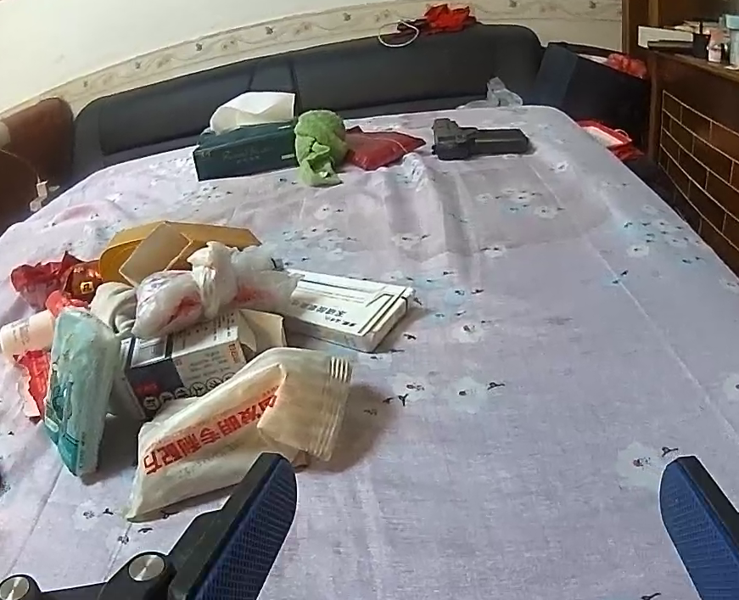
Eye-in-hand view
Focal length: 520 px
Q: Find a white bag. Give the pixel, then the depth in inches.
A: (232, 427), 8.7 inches
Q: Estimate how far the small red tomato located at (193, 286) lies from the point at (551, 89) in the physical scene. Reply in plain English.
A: I don't see any small red tomato in this image.
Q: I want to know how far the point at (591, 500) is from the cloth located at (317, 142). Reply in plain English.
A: It comes to 20.8 inches.
